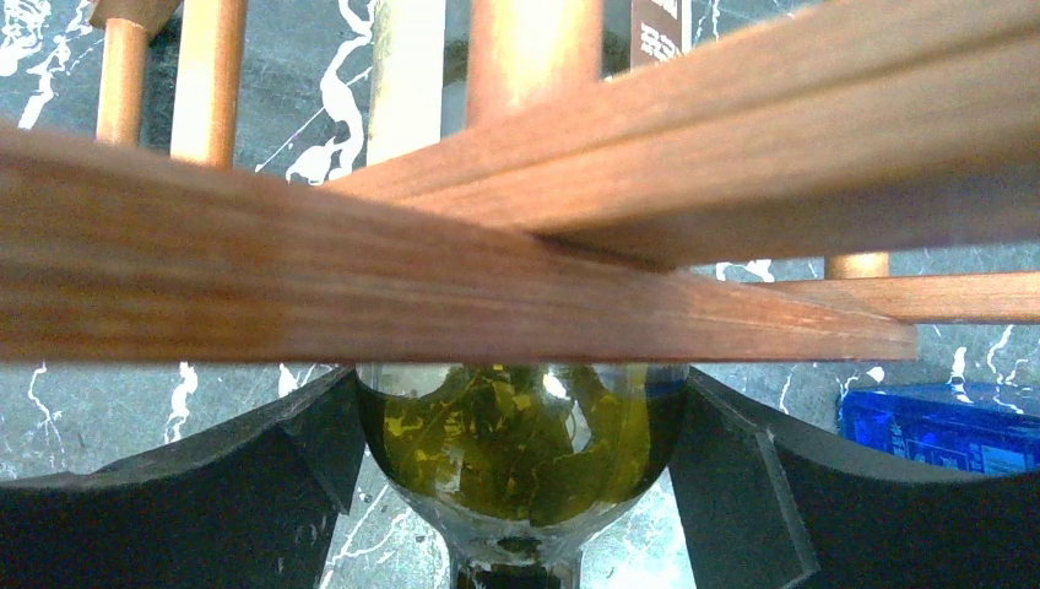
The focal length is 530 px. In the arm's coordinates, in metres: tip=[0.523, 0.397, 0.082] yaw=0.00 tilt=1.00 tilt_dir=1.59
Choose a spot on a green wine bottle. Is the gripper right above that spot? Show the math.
Green wine bottle: pixel (520, 473)
Going straight down, the gripper lands at: (514, 367)
Error right in the image ≈ 0.003 m
Error up in the image ≈ -0.017 m
Image right, in the arm's axes = (cos(yaw), sin(yaw)) = (cos(0.00), sin(0.00)) = (1.000, 0.000)
Image up, in the arm's axes = (-sin(yaw), cos(yaw)) = (0.000, 1.000)
Move = error right × image right + error up × image up = 0.003 × (1.000, 0.000) + (-0.017) × (0.000, 1.000) = (0.003, -0.017) m
Target = tip + move = (0.523, 0.397) + (0.003, -0.017) = (0.526, 0.380) m
Distance to move = √(0.003² + (-0.017)²) = 0.017 m
Lined up (within 0.02 m)? 0.017 < 0.02, so yes
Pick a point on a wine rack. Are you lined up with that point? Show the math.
Wine rack: pixel (368, 282)
Going straight down, the gripper lands at: (514, 367)
Error right in the image ≈ -0.007 m
Error up in the image ≈ 0.007 m
Image right, in the arm's axes = (cos(yaw), sin(yaw)) = (cos(0.00), sin(0.00)) = (1.000, 0.000)
Image up, in the arm's axes = (-sin(yaw), cos(yaw)) = (0.000, 1.000)
Move = error right × image right + error up × image up = -0.007 × (1.000, 0.000) + 0.007 × (0.000, 1.000) = (-0.007, 0.007) m
Target = tip + move = (0.523, 0.397) + (-0.007, 0.007) = (0.516, 0.404) m
Distance to move = √((-0.007)² + 0.007²) = 0.010 m
Lined up (within 0.02 m)? 0.010 < 0.02, so yes
